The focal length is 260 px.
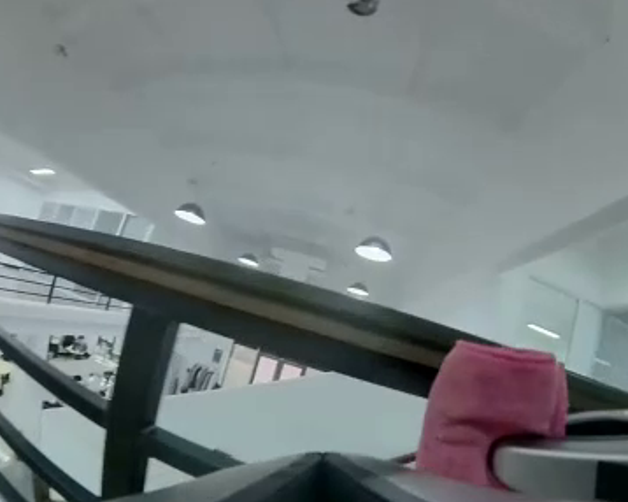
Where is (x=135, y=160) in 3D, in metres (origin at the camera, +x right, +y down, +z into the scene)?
(-2.796, -1.583, 3.936)

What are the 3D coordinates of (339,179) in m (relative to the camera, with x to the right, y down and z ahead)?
(0.373, -1.072, 4.078)

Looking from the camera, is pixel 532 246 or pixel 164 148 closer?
pixel 532 246

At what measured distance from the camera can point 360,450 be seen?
4.058 ft

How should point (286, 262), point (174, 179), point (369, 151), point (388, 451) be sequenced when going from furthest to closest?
point (286, 262) > point (174, 179) > point (369, 151) > point (388, 451)

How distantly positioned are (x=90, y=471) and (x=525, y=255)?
397.0cm

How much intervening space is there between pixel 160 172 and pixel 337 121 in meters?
3.080

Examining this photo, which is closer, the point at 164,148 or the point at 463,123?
the point at 463,123

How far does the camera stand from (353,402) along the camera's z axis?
1.353 m

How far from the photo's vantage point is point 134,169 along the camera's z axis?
4.075m

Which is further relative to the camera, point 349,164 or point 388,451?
point 349,164

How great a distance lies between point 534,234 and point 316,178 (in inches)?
122.43

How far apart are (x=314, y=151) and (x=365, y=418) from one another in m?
3.380

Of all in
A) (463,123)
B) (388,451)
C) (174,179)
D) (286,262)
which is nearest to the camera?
(388,451)

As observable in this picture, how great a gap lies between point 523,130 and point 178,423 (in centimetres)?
380.1

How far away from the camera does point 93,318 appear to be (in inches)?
139.45

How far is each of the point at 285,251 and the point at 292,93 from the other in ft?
12.373

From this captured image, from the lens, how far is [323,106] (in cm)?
303.5

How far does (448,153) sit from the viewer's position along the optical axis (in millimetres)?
2988

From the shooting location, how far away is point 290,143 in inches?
145.86

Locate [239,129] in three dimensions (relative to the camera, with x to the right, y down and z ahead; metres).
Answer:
(-1.002, -1.703, 3.646)

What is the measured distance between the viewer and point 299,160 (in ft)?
13.008

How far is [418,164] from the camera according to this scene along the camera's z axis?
3324mm
